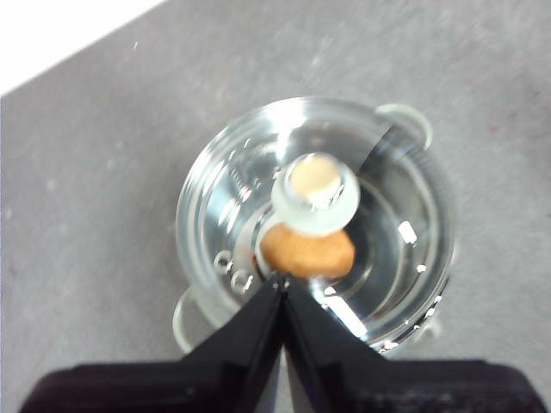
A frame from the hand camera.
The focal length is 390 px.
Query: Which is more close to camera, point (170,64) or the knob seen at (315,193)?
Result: the knob seen at (315,193)
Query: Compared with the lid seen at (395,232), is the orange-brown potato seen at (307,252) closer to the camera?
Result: yes
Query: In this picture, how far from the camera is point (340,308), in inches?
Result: 16.1 in
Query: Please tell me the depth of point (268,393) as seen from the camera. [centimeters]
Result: 10.2 cm
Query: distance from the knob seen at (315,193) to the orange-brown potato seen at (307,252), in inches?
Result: 2.9 in
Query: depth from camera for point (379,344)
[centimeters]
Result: 30.7 cm
